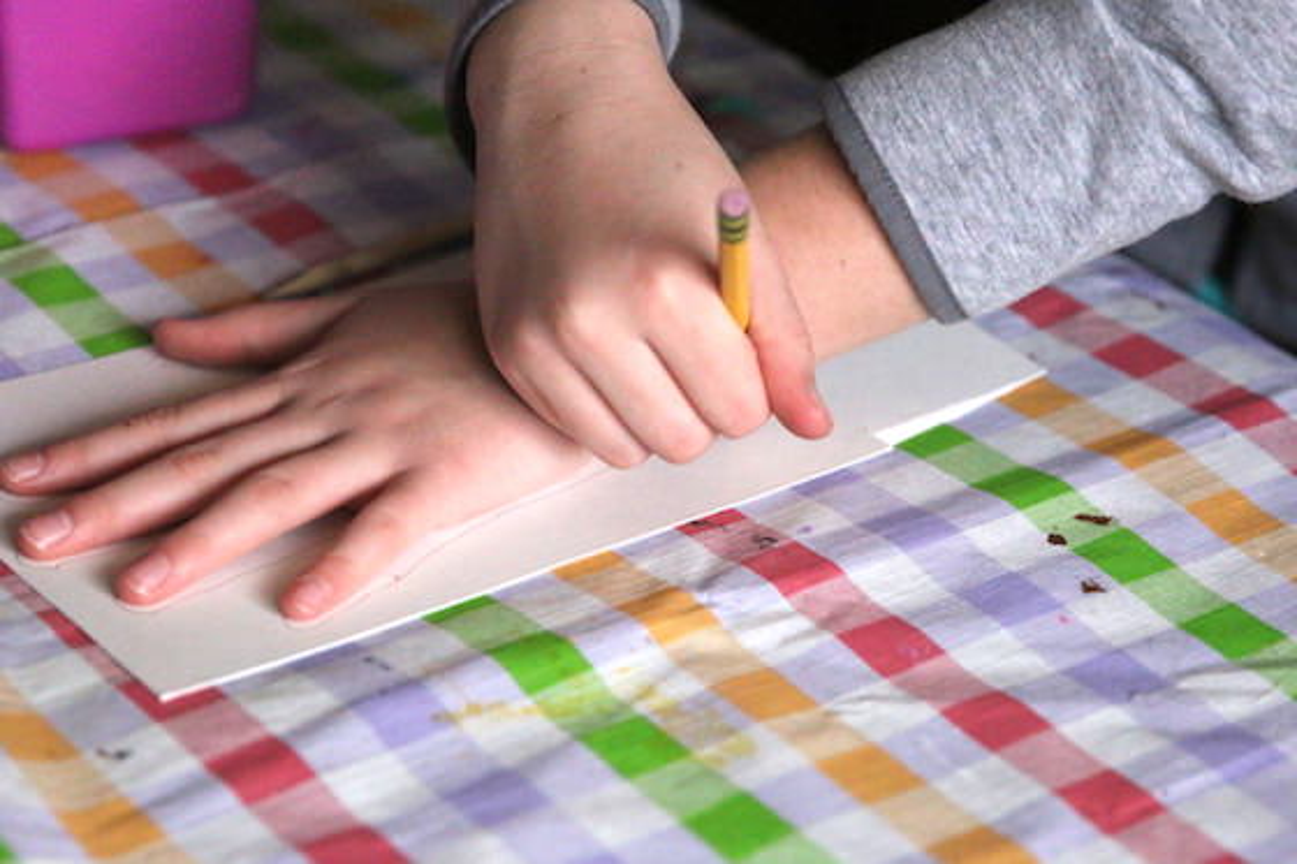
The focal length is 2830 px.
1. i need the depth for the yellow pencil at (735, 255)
75.8cm
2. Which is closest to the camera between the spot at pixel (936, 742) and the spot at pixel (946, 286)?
the spot at pixel (936, 742)
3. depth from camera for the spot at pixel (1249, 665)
78.2cm
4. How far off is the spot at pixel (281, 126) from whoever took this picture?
106.1cm
